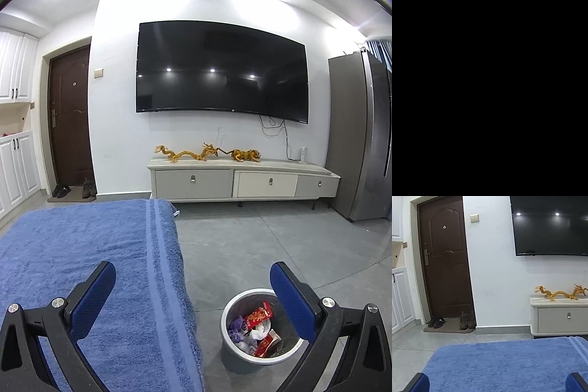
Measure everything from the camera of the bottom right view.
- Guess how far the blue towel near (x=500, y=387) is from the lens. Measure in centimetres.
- 37.6 centimetres
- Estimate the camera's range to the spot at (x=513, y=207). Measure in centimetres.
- 141.8 centimetres
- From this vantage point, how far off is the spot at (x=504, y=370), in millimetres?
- 444 millimetres
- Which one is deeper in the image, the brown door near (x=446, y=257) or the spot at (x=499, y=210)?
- The brown door near (x=446, y=257)
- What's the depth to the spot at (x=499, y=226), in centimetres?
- 156.0 centimetres
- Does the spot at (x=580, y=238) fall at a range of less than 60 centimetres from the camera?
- No
